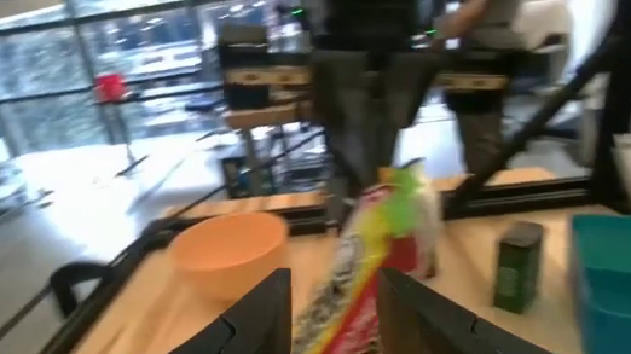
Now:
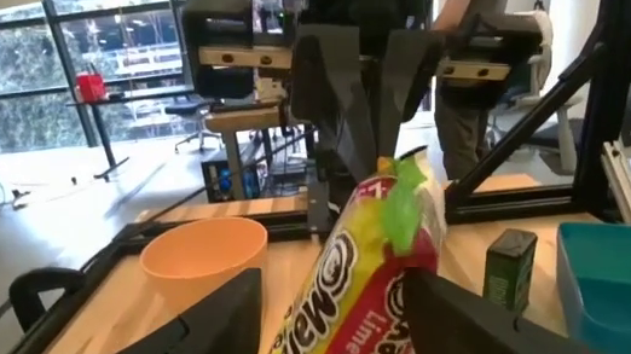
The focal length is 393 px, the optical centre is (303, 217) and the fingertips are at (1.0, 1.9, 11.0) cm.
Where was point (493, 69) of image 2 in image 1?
[488, 80]
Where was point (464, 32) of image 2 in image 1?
[462, 48]
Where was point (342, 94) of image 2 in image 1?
[350, 110]
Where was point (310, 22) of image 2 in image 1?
[321, 48]
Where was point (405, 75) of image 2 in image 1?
[404, 93]
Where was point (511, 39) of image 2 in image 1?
[504, 54]
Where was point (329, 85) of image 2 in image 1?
[339, 103]
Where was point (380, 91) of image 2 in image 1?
[385, 104]
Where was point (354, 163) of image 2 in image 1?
[361, 169]
